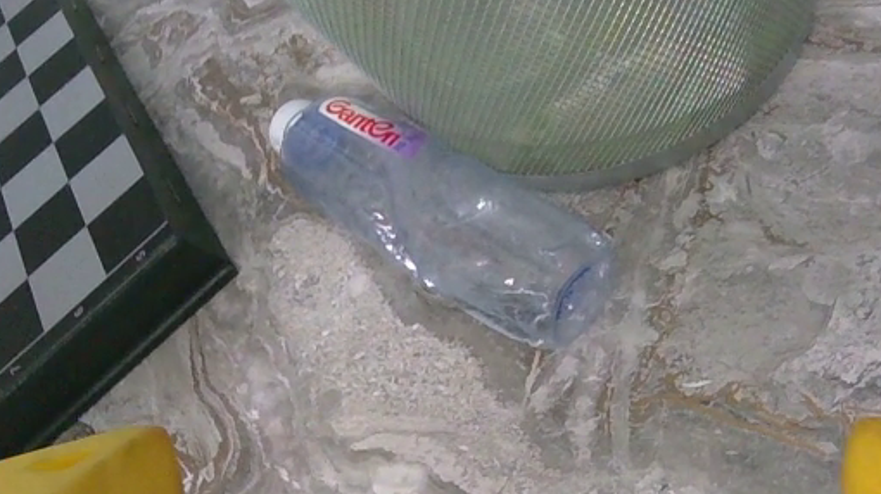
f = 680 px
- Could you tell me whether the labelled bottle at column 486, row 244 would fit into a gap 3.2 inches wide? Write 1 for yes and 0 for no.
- 1
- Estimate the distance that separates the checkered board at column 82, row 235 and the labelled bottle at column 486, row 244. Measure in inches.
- Straight line: 9.1 inches.
